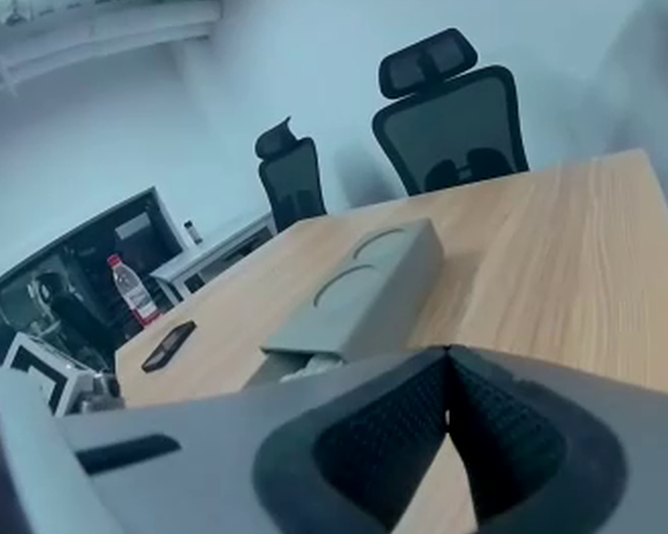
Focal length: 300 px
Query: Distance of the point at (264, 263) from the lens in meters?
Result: 0.953
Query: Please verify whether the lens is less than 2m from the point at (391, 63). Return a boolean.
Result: true
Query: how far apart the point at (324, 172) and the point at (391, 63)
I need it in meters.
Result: 1.310
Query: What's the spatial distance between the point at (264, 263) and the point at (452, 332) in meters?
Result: 0.735
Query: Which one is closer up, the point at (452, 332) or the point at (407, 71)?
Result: point at (452, 332)
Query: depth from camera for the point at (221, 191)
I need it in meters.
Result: 2.923
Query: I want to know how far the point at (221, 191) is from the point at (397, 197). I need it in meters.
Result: 1.814
